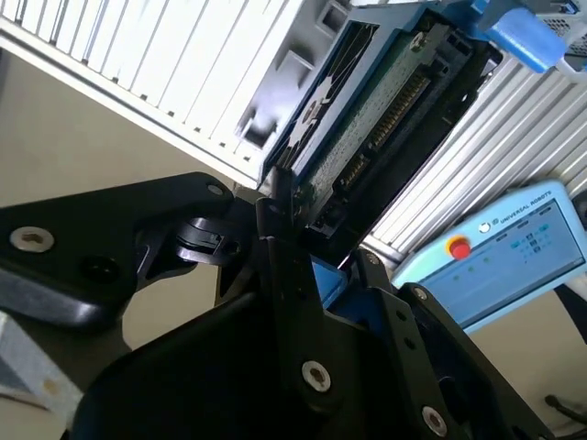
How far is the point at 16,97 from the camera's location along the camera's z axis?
1265mm

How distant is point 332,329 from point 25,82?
5.163 ft

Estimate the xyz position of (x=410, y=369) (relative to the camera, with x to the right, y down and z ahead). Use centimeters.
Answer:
(2.4, 3.1, 7.5)

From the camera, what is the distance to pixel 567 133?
52.2 centimetres

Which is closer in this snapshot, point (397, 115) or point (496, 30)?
point (496, 30)

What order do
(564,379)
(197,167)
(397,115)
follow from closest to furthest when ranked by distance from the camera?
(397,115) → (197,167) → (564,379)

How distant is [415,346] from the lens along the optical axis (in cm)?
8.3

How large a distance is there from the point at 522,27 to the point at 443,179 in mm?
498

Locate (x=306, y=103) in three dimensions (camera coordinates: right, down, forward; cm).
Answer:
(0.7, -6.3, 19.0)

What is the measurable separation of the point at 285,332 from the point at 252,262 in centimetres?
3.0

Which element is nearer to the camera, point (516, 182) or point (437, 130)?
point (437, 130)

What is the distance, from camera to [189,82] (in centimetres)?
47.9

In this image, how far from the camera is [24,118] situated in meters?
1.301

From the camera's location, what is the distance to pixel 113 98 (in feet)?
1.601

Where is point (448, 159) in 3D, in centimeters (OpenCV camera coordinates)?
(23.2, -9.6, 53.9)

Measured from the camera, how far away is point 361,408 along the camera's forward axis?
0.069 meters

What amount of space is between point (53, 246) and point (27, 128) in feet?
5.264

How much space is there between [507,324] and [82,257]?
85.62 inches

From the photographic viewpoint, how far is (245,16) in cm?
44.1

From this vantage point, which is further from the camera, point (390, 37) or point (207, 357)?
point (390, 37)

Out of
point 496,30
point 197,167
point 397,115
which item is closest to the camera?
point 496,30

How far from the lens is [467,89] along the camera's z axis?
104mm

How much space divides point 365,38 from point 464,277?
55.1 cm
